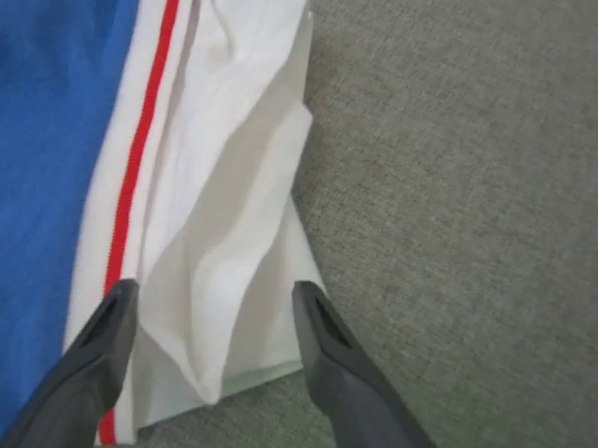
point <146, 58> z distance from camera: 12.8 cm
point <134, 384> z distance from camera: 9.9 cm
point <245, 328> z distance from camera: 10.3 cm
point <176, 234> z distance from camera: 10.1 cm
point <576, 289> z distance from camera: 13.3 cm
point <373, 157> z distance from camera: 14.0 cm
